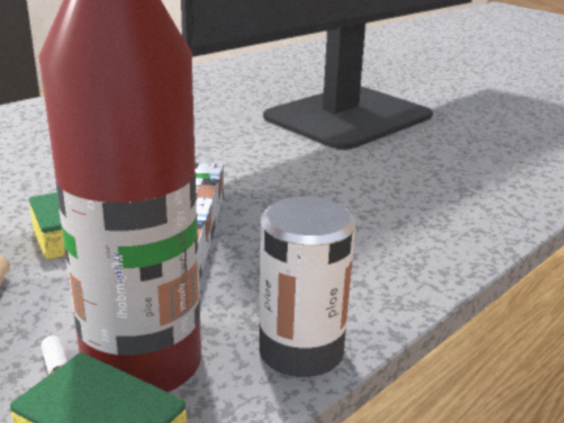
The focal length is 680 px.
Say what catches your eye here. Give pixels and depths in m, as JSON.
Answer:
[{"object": "can", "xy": [305, 284], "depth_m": 0.461}, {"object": "bottle", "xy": [124, 160], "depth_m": 0.399}]

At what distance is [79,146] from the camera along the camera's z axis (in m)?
0.397

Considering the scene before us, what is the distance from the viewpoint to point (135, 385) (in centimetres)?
44.7

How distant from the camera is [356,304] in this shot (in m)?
0.588

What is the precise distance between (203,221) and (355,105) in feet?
1.503

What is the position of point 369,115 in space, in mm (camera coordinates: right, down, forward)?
(128, -139, 983)

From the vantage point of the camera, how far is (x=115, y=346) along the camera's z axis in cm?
46.2

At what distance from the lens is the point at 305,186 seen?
0.792m

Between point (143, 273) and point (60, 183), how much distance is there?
0.243 feet

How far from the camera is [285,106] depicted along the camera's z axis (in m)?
1.005

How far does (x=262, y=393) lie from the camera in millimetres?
491

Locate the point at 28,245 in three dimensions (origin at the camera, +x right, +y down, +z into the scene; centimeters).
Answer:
(-24.0, 3.2, 66.1)

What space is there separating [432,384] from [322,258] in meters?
1.465

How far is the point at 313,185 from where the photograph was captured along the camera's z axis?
2.609 ft
